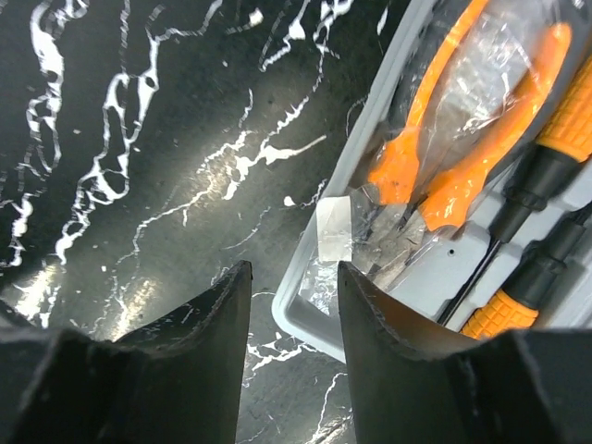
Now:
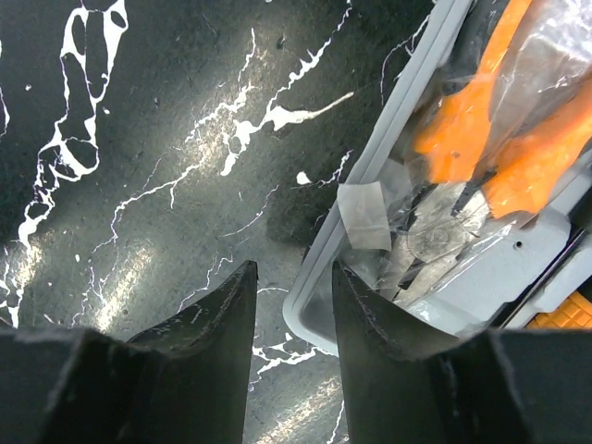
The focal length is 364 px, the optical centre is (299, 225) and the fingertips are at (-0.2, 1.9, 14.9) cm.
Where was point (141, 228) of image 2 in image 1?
[159, 242]
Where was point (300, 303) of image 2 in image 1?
[285, 304]
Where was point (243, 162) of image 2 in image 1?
[242, 189]
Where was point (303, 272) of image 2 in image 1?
[287, 277]
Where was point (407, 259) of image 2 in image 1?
[367, 264]
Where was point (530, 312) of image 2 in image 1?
[468, 307]
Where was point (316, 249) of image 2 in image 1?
[297, 258]
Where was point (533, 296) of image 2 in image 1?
[468, 293]
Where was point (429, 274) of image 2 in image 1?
[385, 276]
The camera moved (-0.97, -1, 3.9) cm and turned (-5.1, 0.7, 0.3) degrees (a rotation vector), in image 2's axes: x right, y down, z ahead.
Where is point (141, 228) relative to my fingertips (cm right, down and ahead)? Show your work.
In image 1: (159, 242)
Lens distortion: small
Without the rotation = (159, 242) rotated by (5.1, -0.7, -0.3) degrees = (154, 210)
Disparity in y = 210 − 228 = -18 px
Pixels from centre = 210 − 225 = -15 px
Depth = (focal length × move down − pixels from centre × move ahead) ÷ disparity = (364 × (-1) − (-15) × 3.9) ÷ (-18) = (-364 − (-58.5)) ÷ (-18) = -305.5 ÷ (-18) = 17.0 cm
Right of the camera = (x − centre x) × depth ÷ focal length = (141 − 299) × 17.0 ÷ 364 = -7.4 cm
Down from the camera = (y − centre y) × depth ÷ focal length = (228 − 225) × 17.0 ÷ 364 = 0.1 cm
Offset = (right, down, depth) − fingertips = (-7.4, 0.1, 17.0) − (-0.2, 1.9, 14.9) = (-7.2, -1.8, 2.1) cm
Is that point where the fingertips would close? no
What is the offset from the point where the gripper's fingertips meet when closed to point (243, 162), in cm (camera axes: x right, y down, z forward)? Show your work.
In image 1: (242, 189)
Lens distortion: small
Without the rotation = (242, 189) rotated by (5.1, -0.7, -0.3) degrees = (236, 156)
Disparity in x = 236 − 243 = -7 px, too small to triangulate
Estimated depth ≈ 15.5 cm
Right of the camera = (x − centre x) × depth ÷ focal length = (243 − 299) × 15.5 ÷ 364 = -2.4 cm
Down from the camera = (y − centre y) × depth ÷ focal length = (162 − 225) × 15.5 ÷ 364 = -2.7 cm
Offset = (right, down, depth) − fingertips = (-2.4, -2.7, 15.5) − (-0.2, 1.9, 14.9) = (-2.2, -4.6, 0.6) cm
Is that point where the fingertips would close? no
